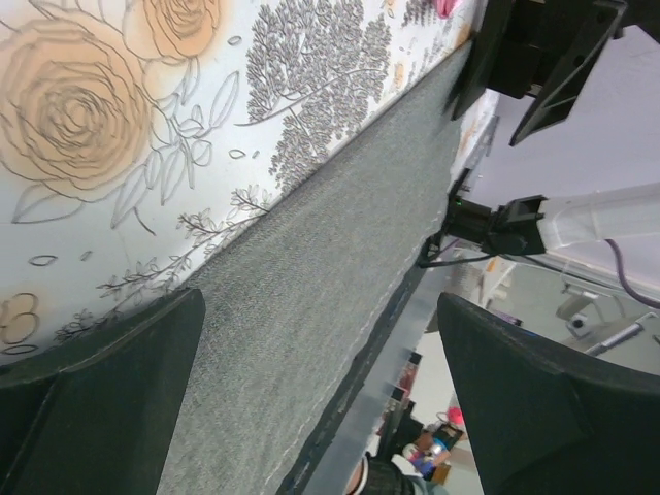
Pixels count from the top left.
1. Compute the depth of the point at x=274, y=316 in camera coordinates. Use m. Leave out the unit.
0.22
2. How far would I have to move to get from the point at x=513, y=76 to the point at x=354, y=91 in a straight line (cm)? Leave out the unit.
27
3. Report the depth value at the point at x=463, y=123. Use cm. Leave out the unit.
51
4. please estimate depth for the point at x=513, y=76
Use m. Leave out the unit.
0.40
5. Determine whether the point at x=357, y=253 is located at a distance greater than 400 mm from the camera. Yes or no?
no
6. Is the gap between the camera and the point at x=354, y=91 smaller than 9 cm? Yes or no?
no
